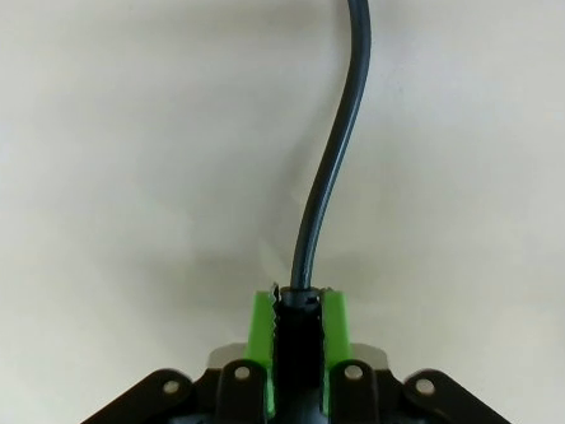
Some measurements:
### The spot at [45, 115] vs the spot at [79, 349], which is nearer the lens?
the spot at [45, 115]

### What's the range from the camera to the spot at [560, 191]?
16.5 cm

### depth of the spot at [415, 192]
17.0 cm

